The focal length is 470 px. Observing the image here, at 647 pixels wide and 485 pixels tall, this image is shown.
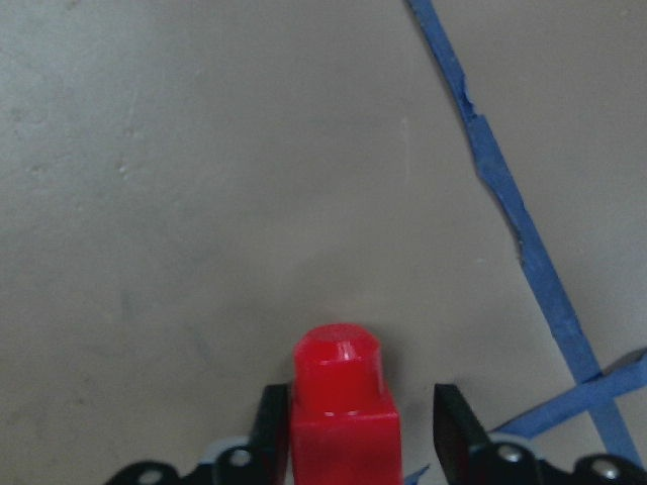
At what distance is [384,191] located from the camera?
148 mm

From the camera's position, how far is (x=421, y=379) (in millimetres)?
159

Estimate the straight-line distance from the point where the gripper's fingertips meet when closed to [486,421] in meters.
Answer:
0.044

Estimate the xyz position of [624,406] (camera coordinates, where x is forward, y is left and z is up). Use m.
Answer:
(0.165, -0.106, -0.057)

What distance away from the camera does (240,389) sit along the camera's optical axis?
0.157 metres

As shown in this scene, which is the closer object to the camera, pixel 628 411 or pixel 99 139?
pixel 99 139

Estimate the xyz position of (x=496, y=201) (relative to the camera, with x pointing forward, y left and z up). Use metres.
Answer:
(0.151, -0.055, 0.014)

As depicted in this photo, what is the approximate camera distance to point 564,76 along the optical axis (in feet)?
0.476

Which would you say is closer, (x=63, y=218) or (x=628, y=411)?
(x=63, y=218)

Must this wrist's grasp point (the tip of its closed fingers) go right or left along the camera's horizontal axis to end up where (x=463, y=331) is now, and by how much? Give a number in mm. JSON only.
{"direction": "right", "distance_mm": 34}

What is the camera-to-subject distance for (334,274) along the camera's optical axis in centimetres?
15.2

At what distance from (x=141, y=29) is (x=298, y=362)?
108 millimetres

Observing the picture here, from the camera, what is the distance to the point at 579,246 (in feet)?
0.506

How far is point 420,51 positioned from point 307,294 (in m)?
0.083

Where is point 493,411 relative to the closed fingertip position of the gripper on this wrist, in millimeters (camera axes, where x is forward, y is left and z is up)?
(2, -46, -1)

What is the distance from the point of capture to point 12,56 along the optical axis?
0.136 m

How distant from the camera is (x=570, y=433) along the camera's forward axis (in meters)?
0.166

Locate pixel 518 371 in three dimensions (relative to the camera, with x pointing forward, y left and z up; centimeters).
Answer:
(16.1, -6.6, -4.4)

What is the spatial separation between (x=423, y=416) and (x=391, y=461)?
36mm

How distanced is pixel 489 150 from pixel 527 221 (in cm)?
2.7

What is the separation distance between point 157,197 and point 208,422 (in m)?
0.077

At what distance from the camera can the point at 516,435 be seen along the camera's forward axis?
0.164 meters
